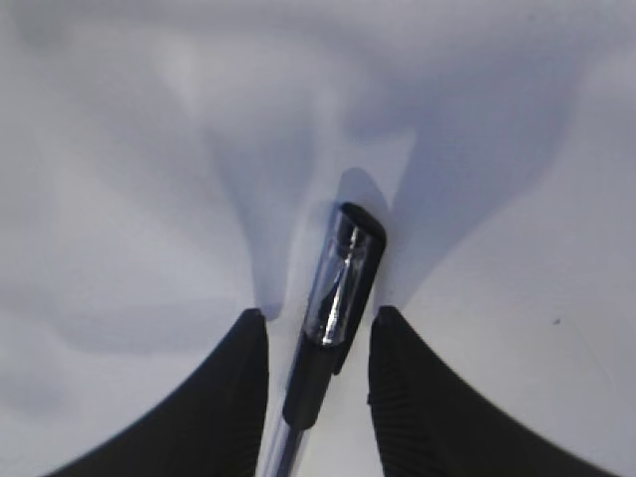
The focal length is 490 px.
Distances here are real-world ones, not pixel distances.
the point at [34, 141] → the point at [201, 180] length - 4 centimeters
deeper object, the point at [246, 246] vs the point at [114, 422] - The point at [114, 422]
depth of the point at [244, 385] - 9 centimeters
